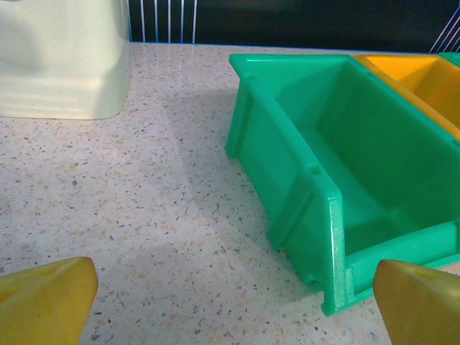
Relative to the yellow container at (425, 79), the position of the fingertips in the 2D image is lower.
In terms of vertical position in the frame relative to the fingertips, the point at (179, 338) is further down.
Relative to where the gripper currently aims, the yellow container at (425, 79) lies 203 millimetres right and 27 millimetres up.
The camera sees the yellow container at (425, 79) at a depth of 295 millimetres.
